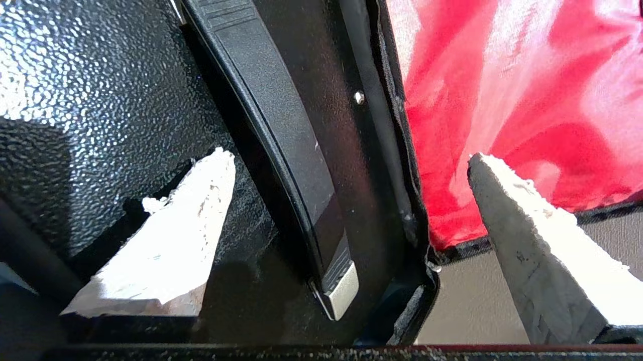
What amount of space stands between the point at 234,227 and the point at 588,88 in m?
0.243

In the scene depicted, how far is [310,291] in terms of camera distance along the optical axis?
7.05 inches

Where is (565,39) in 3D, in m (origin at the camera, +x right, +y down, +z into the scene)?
(0.155, -0.091, 0.204)

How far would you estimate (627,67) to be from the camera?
8.24 inches

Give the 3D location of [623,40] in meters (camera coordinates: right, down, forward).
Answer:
(0.190, -0.090, 0.203)

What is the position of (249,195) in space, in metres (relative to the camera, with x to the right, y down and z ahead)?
(-0.032, 0.006, 0.141)

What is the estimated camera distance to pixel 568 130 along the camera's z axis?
226mm

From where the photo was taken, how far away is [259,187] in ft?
0.472

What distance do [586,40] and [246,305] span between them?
257 millimetres

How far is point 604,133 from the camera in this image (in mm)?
222

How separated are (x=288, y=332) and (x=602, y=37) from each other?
0.262 meters

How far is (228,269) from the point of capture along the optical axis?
138mm

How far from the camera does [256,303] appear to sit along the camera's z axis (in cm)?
15.3

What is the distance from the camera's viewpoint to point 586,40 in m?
0.204

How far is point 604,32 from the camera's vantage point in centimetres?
20.2
